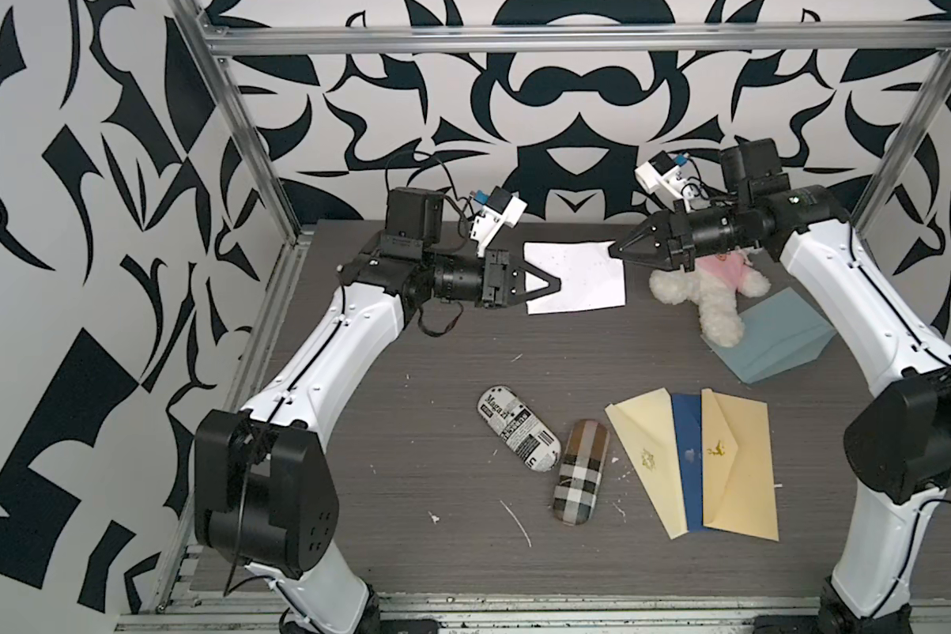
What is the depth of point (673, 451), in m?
0.921
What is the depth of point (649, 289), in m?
1.003
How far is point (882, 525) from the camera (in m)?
0.577
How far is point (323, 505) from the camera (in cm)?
48.8
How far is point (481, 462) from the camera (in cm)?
92.3
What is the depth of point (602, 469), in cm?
88.6
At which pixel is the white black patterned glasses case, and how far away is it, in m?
(509, 417), 0.922 m
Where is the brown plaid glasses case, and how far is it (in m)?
(578, 481), 0.859 m
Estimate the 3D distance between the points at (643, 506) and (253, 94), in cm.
92.1
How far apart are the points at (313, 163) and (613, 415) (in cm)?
72.9
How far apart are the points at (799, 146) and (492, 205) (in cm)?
69.0
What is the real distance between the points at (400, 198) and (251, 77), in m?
0.537
